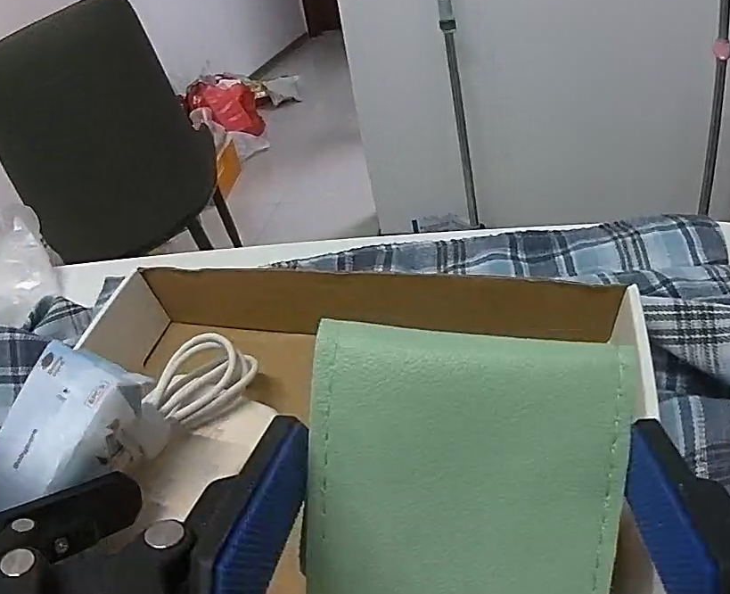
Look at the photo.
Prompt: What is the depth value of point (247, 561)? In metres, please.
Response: 0.082 metres

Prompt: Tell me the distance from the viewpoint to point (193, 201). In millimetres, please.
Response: 1128 millimetres

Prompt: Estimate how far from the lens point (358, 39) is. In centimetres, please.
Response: 116.4 centimetres

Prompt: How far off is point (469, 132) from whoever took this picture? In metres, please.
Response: 1.231 metres

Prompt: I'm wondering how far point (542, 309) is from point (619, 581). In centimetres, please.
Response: 11.2 centimetres

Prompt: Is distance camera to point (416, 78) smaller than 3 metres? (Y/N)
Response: Y

